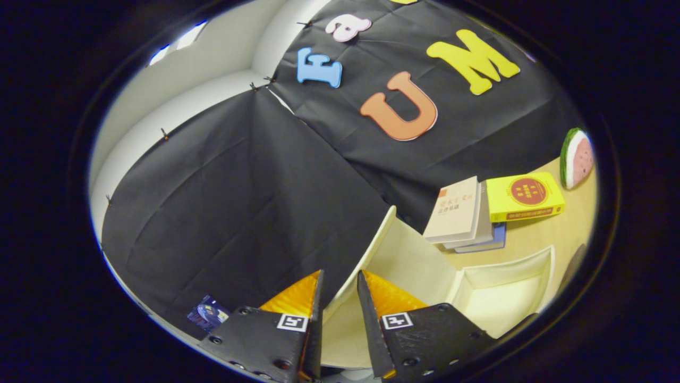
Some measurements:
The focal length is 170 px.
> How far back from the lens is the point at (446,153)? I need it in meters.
approximately 0.649 m
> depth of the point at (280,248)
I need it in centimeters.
approximately 75.6 cm
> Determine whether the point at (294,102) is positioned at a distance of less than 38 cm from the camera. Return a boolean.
false
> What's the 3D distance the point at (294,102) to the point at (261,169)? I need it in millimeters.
approximately 554 mm
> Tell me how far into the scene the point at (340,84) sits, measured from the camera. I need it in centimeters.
approximately 71.7 cm
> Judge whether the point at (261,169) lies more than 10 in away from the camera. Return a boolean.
true
